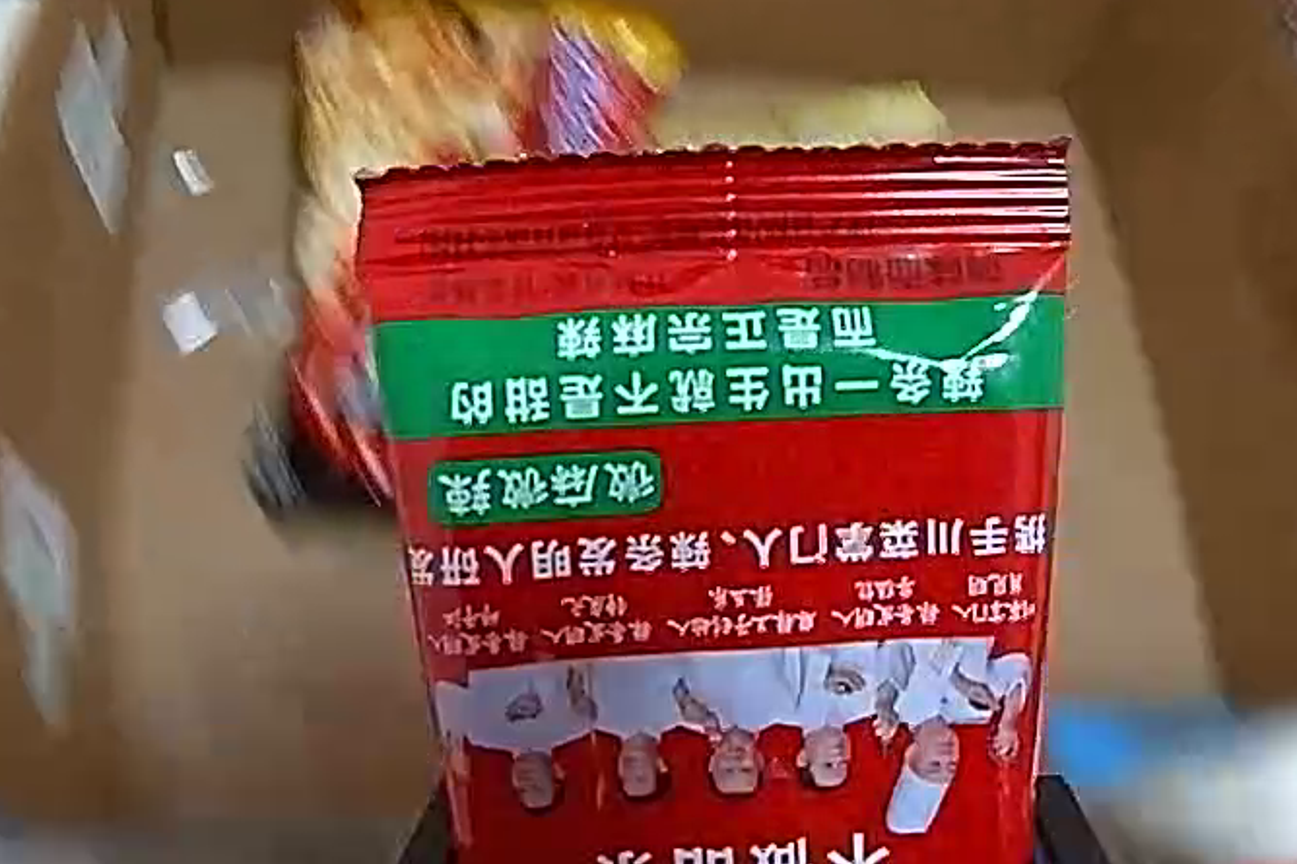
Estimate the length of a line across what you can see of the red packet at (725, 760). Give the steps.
Real size ≈ 5.1 cm
Edges: (446, 768), (1036, 753)
Size in pixels = sqrt((1036 - 446)^2 + (768 - 753)^2) = 590 px
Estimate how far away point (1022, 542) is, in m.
0.096
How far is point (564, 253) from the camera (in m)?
0.089
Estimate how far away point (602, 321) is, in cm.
9.0
